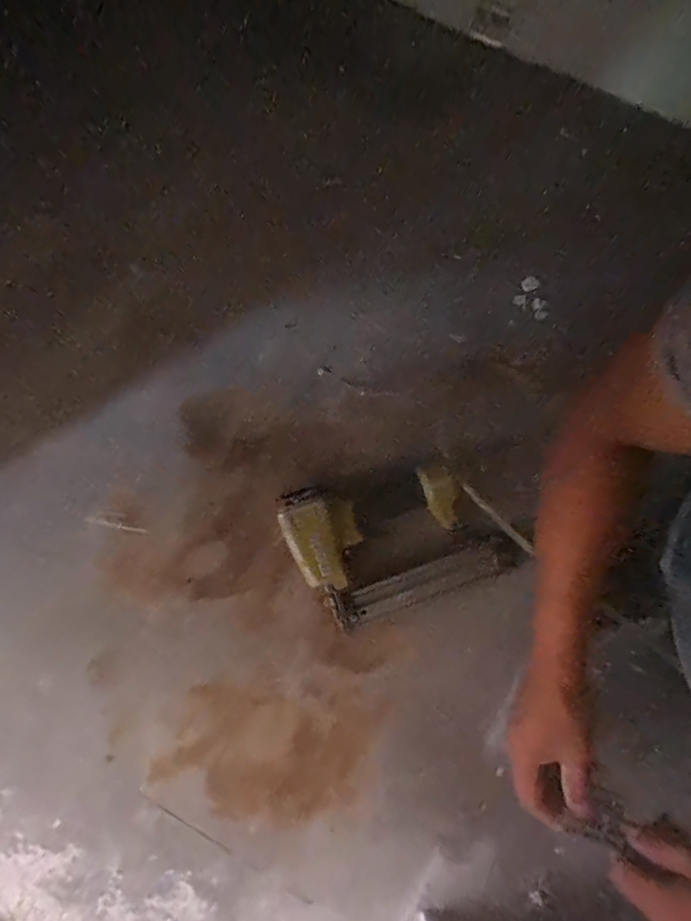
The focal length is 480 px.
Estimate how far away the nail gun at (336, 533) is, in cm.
54.3
